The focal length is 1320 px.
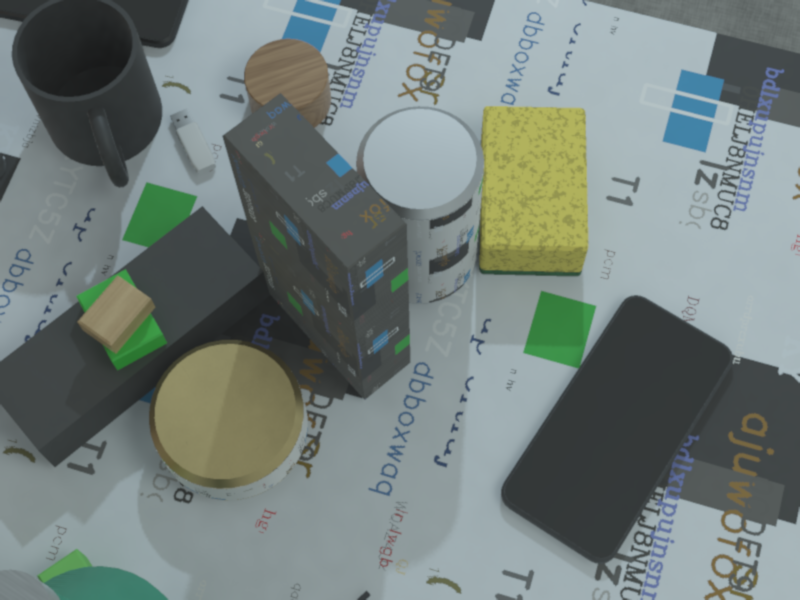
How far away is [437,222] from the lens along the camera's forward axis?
2.215 ft

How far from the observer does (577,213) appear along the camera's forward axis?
0.756m

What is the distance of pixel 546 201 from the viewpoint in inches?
29.87

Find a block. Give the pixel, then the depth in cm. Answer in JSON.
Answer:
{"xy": [116, 314], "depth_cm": 70.9}

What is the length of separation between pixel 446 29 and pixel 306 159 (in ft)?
0.916

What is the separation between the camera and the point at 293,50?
0.810 meters

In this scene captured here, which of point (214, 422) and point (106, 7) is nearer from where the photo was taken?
point (214, 422)

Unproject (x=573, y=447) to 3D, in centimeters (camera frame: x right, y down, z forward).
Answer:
(9.7, 8.2, 73.6)

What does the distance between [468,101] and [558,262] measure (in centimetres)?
13.2

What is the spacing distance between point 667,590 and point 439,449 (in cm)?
14.6

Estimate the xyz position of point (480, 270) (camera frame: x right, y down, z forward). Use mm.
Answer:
(48, -17, 782)

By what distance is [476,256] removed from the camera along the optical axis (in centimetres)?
79.0

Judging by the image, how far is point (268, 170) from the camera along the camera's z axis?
1.977 feet

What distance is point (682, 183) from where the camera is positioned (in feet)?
2.644

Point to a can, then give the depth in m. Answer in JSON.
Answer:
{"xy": [428, 193], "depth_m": 0.670}

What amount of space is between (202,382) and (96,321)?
2.61 inches

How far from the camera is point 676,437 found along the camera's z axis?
2.419ft

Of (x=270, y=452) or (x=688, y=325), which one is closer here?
(x=270, y=452)

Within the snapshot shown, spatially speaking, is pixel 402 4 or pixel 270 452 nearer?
pixel 270 452
